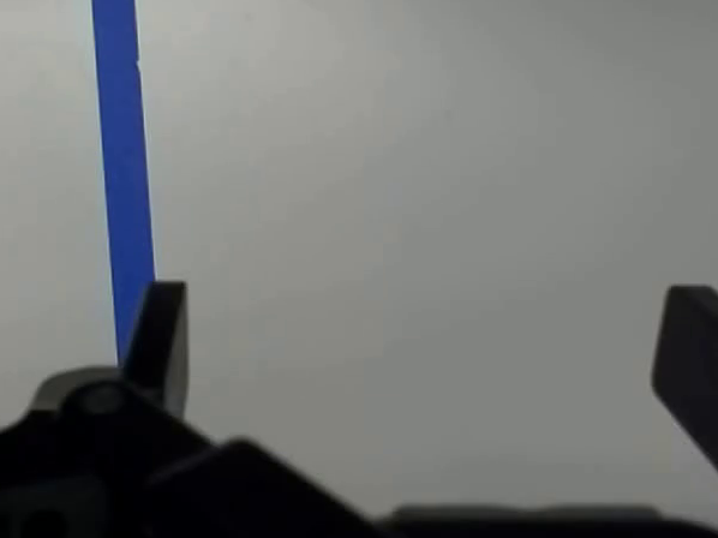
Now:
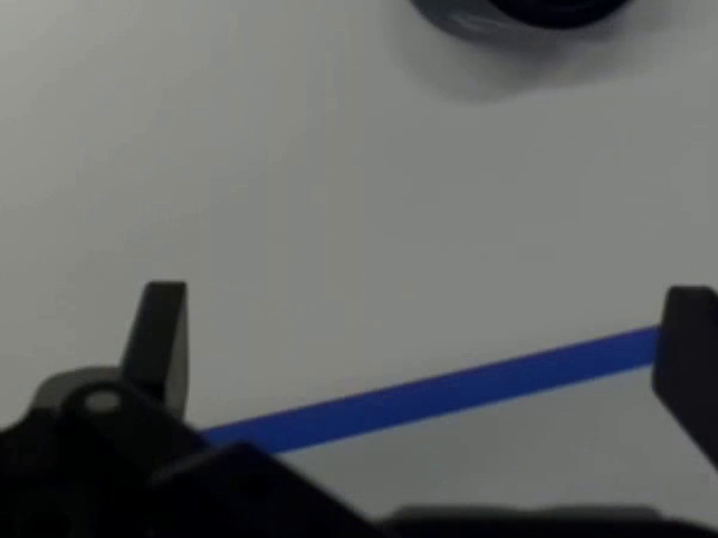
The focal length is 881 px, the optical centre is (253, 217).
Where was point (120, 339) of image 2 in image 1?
[439, 442]
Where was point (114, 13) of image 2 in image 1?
[472, 125]
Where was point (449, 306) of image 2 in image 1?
out of view
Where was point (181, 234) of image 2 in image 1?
[513, 347]
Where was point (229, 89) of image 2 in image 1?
[579, 207]
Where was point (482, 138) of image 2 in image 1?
out of view
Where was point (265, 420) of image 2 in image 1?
out of view
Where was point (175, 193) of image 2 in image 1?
[512, 305]
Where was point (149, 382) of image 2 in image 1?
on the gripper
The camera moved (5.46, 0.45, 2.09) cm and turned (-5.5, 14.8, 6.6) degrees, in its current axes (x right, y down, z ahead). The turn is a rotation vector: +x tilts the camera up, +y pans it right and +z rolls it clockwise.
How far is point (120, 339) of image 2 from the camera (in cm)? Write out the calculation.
In image 1: (439, 442)
Lens distortion: small
Without the rotation = (439, 442) rotated by (5.5, -14.8, -6.6) degrees = (226, 340)
Parallax in x = 226 - 120 = 106 px
Pixels from centre = 226 - 253 = -27 px
Depth = (focal length * move right - pixels from centre * move ahead) / parallax = (881 * 5.46 - (-27) * 2.09) / 106 = (4810.26 - (-56.43)) / 106 = 4866.69 / 106 = 45.9 cm
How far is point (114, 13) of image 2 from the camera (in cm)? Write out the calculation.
In image 1: (472, 125)
Lens distortion: small
Without the rotation = (472, 125) rotated by (5.5, -14.8, -6.6) degrees = (225, 31)
Parallax in x = 225 - 114 = 111 px
Pixels from centre = 225 - 253 = -28 px
Depth = (focal length * move right - pixels from centre * move ahead) / parallax = (881 * 5.46 - (-28) * 2.09) / 111 = (4810.26 - (-58.52)) / 111 = 4868.78 / 111 = 43.9 cm
